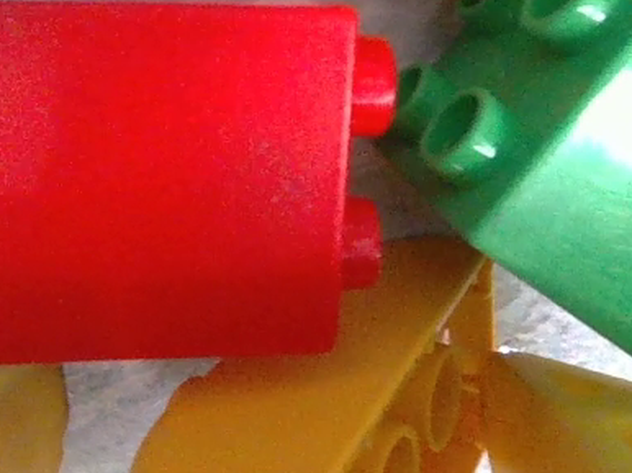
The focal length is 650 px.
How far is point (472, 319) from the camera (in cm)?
9.0
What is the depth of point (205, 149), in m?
0.053
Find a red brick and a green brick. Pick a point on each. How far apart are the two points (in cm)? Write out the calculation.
Red brick: pixel (113, 179), depth ≈ 5.3 cm
Green brick: pixel (613, 166), depth ≈ 5.7 cm
Gap across the image ≈ 4.4 cm
Depth gap = 5.7 − 5.3 = 0.4 cm
Straight-line distance = √(gap across the image² + depth gap²) = √(4.4² + 0.4²) = 4.4 cm
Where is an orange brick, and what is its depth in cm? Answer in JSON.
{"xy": [302, 444], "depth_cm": 5.6}
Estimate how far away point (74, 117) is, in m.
0.051
